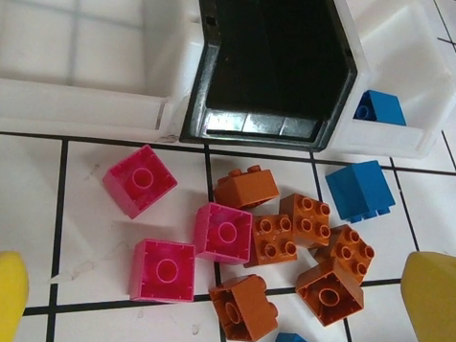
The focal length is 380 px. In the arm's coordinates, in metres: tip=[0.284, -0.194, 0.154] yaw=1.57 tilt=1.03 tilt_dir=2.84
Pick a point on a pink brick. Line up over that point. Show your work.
Pink brick: pixel (140, 178)
Where the gripper would land: (94, 305)
Gap right in the image ≈ 0.013 m
Gap up in the image ≈ 0.070 m
Image right, in the arm's axes = (cos(yaw), sin(yaw)) = (cos(1.57), sin(1.57)) = (0.001, 1.000)
Image up, in the arm's axes = (-sin(yaw), cos(yaw)) = (-1.000, 0.001)
Move = gap right × image right + gap up × image up = 0.013 × (0.001, 1.000) + 0.070 × (-1.000, 0.001) = (-0.070, 0.013) m
New position = tip + move = (0.284, -0.194) + (-0.070, 0.013) = (0.214, -0.181) m
Distance to move = √((-0.070)² + 0.013²) = 0.071 m
Lined up already (within 0.02 m)? 0.071 ≥ 0.02, so no
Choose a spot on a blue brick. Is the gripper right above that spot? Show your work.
Blue brick: pixel (361, 194)
Where the gripper would land: (94, 305)
Gap right in the image ≈ 0.184 m
Gap up in the image ≈ 0.082 m
Image right, in the arm's axes = (cos(yaw), sin(yaw)) = (cos(1.57), sin(1.57)) = (0.001, 1.000)
Image up, in the arm's axes = (-sin(yaw), cos(yaw)) = (-1.000, 0.001)
Move = gap right × image right + gap up × image up = 0.184 × (0.001, 1.000) + 0.082 × (-1.000, 0.001) = (-0.082, 0.184) m
New position = tip + move = (0.284, -0.194) + (-0.082, 0.184) = (0.202, -0.010) m
Distance to move = √((-0.082)² + 0.184²) = 0.201 m
Lined up (within 0.02 m)? 0.201 ≥ 0.02, so no
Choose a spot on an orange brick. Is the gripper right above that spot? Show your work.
Orange brick: pixel (240, 190)
Where the gripper would land: (94, 305)
Gap right in the image ≈ 0.076 m
Gap up in the image ≈ 0.069 m
Image right, in the arm's axes = (cos(yaw), sin(yaw)) = (cos(1.57), sin(1.57)) = (0.001, 1.000)
Image up, in the arm's axes = (-sin(yaw), cos(yaw)) = (-1.000, 0.001)
Move = gap right × image right + gap up × image up = 0.076 × (0.001, 1.000) + 0.069 × (-1.000, 0.001) = (-0.069, 0.076) m
New position = tip + move = (0.284, -0.194) + (-0.069, 0.076) = (0.215, -0.118) m
Distance to move = √((-0.069)² + 0.076²) = 0.103 m
Lined up (within 0.02 m)? 0.103 ≥ 0.02, so no
